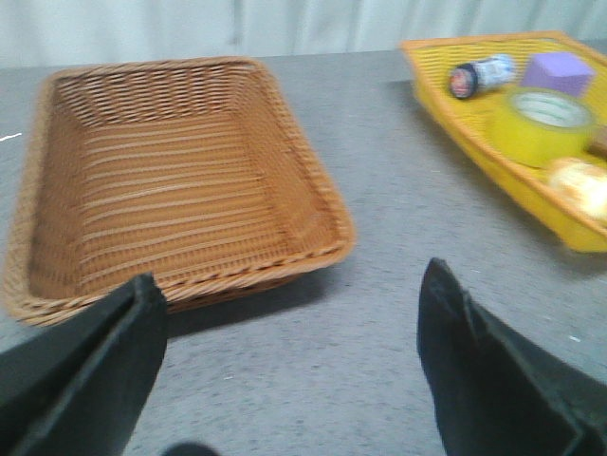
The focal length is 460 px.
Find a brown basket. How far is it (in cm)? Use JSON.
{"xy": [175, 170], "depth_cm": 48.3}
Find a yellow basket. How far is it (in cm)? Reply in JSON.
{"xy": [441, 56], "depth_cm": 64.4}
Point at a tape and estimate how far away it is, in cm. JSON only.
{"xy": [541, 125], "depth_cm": 51.7}
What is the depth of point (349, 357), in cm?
34.9
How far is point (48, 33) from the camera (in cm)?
62.7
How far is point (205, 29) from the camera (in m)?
0.681
